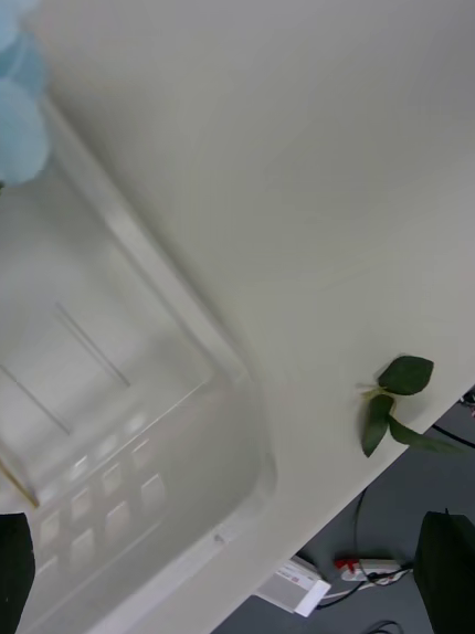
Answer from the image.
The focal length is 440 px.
Weighing pixel 419,73 against pixel 225,518 for camera distance, the nearer is pixel 225,518.
Measured from the camera, pixel 2,138 is 0.147 m away.
The camera sees pixel 144,474 at a depth of 0.270 m.
distance from pixel 2,138 to pixel 214,194 is roughly 0.163 m
The depth of pixel 214,194 is 0.295 m.
From the lens, pixel 345,245 is about 0.332 m away.
Looking through the camera, pixel 129,583 is about 0.208 m away.
